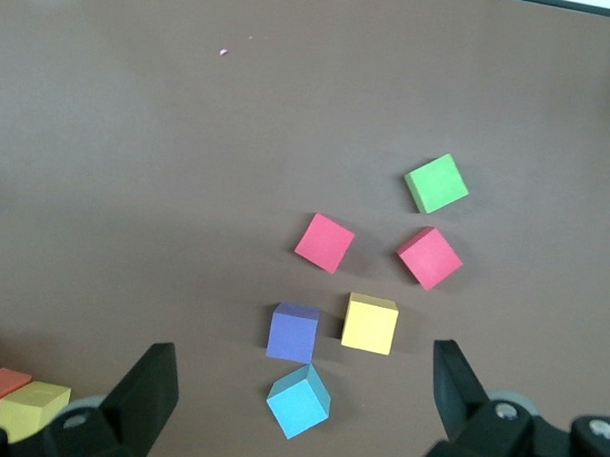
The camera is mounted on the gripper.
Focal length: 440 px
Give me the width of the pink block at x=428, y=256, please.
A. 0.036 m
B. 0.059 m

B

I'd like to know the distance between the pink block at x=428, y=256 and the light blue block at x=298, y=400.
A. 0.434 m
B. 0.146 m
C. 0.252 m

C

